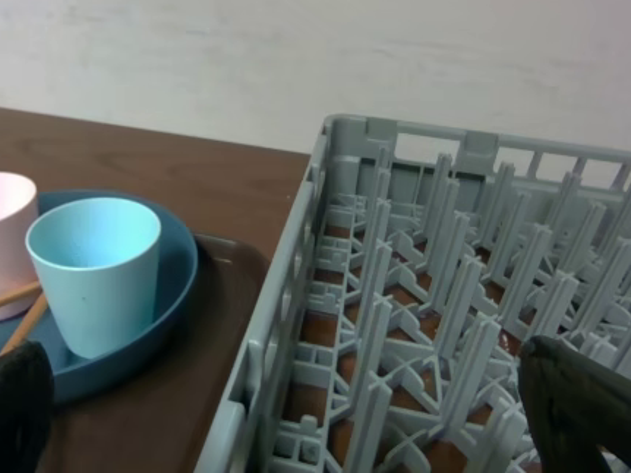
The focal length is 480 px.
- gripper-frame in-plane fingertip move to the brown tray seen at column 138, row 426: 7.9 centimetres left / 15.4 centimetres down
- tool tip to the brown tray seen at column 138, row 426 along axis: 12.1 centimetres
